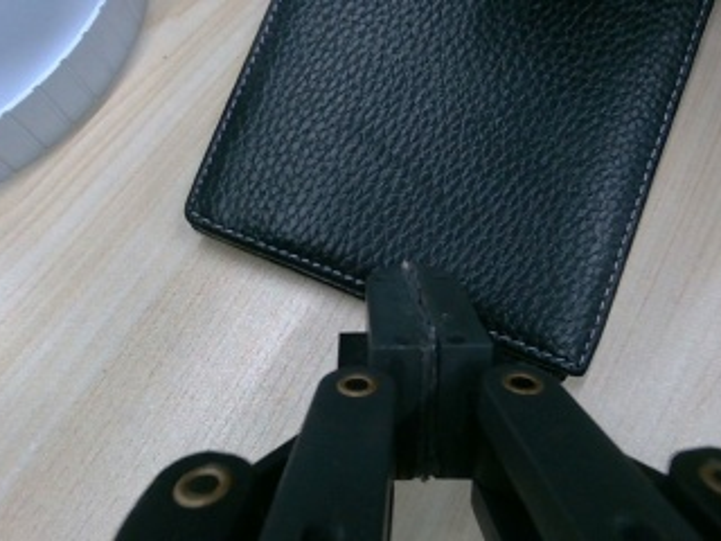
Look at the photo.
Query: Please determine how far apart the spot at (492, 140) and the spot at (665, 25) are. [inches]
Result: about 2 inches
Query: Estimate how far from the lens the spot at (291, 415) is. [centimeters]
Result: about 11 centimeters
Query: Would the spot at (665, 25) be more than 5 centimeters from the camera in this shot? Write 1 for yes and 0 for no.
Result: 1
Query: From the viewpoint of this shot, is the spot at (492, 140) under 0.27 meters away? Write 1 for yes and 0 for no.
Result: 1
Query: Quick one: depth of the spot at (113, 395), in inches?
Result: about 4 inches
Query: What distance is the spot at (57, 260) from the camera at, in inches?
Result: about 5 inches
